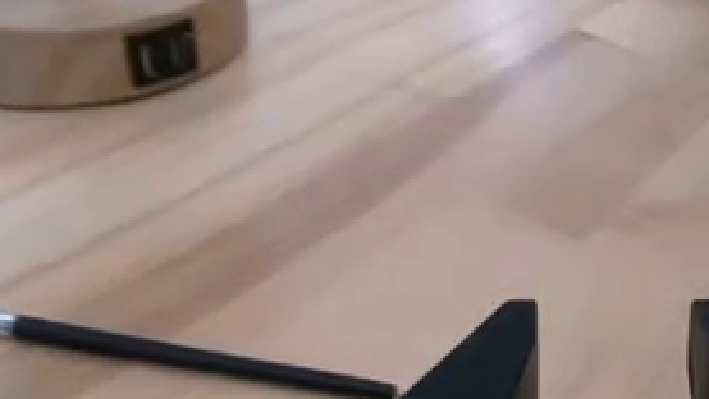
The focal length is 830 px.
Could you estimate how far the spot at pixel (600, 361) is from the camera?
23.3 centimeters.
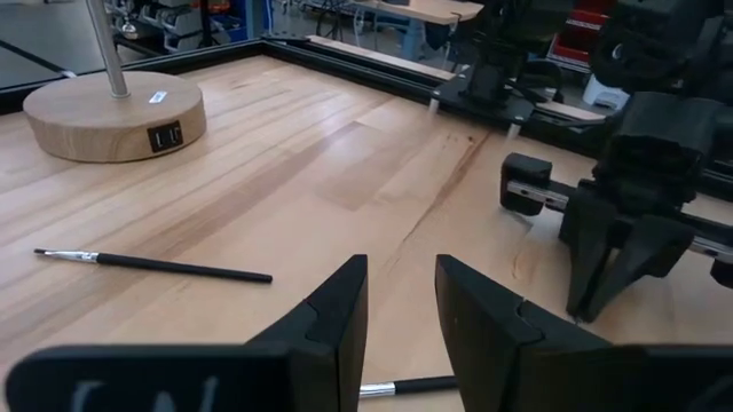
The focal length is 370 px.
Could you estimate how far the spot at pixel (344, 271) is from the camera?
9.2 centimeters.
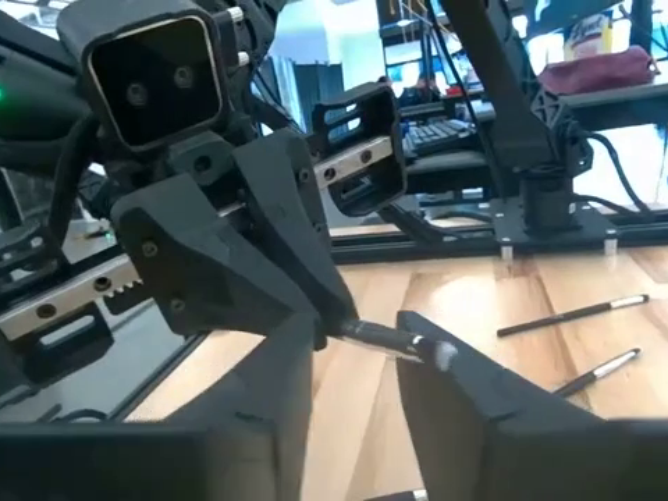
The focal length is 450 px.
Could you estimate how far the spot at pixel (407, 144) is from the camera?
104.5 centimeters.
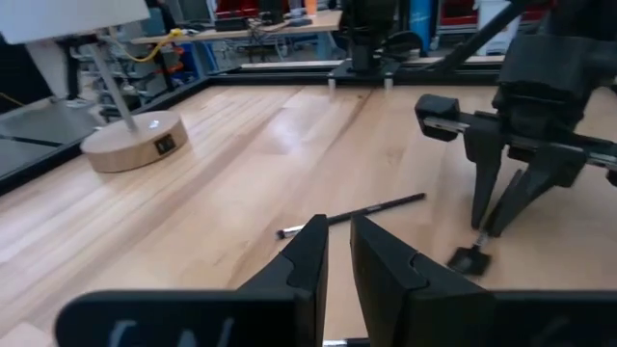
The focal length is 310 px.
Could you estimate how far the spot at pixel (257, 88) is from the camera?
65.3 centimeters.
